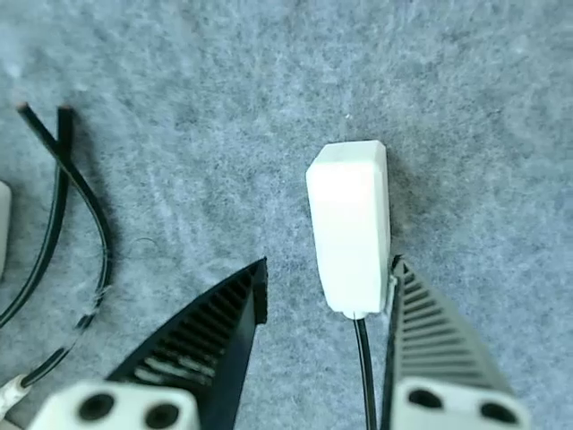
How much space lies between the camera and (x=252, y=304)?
0.118 m

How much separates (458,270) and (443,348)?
7.2 cm

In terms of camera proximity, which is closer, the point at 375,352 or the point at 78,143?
the point at 78,143

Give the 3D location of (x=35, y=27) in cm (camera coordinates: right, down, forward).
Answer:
(-7.0, -5.3, 11.3)

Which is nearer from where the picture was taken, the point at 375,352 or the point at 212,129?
the point at 212,129

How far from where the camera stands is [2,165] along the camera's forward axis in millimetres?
130

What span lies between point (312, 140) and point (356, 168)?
0.030 metres

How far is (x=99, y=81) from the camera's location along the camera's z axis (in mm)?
120

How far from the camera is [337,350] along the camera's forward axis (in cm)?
16.7

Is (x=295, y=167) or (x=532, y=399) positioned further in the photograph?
(x=532, y=399)

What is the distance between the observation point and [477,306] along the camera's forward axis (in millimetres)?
160

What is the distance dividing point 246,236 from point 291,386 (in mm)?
75

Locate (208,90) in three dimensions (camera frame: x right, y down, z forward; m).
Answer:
(-0.024, -0.037, 0.122)

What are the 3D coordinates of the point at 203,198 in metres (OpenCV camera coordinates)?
(-0.028, -0.006, 0.137)

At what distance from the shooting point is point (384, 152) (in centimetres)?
12.4

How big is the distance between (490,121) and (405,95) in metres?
0.029

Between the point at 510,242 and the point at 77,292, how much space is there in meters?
0.161

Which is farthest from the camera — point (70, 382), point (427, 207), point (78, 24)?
point (70, 382)

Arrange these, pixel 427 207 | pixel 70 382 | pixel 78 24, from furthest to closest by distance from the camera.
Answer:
pixel 70 382, pixel 427 207, pixel 78 24

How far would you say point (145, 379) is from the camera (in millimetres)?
82

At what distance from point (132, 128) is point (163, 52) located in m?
0.025

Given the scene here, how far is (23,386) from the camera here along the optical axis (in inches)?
6.41

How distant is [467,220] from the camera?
5.64 inches
